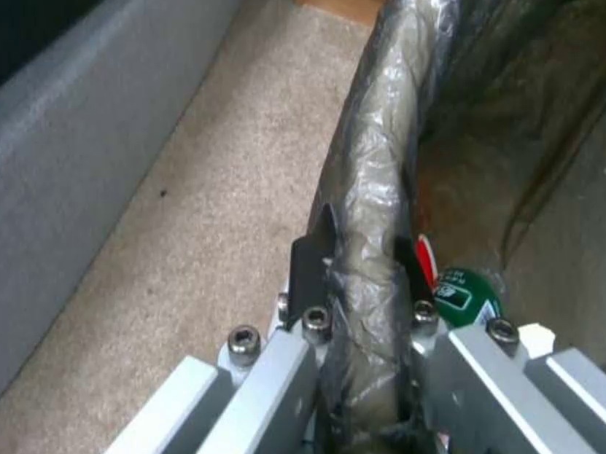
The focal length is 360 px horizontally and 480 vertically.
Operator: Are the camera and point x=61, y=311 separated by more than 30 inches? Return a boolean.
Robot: False
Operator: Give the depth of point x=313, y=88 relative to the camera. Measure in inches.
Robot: 25 inches.
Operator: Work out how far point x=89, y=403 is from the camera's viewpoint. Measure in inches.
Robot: 15 inches.
